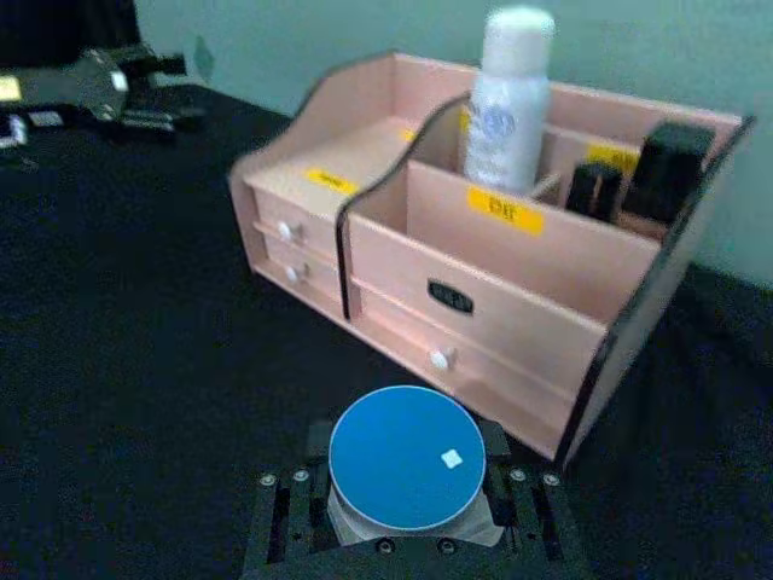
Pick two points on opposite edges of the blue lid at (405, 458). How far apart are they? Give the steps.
True size ≈ 4.5 cm
Edges: (330, 458), (484, 458)
Size in pixels = 484 - 330 = 154 px
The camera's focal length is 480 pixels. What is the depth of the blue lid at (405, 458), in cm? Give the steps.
Distance = focal length * true size / size in pixels = 480 * 4.5 / 154 = 14.0 cm
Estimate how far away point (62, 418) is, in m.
0.288
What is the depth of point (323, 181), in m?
0.342
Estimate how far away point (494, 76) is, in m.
0.255
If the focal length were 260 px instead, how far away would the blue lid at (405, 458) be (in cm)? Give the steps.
Distance = focal length * true size / size in pixels = 260 * 4.5 / 154 = 7.6 cm
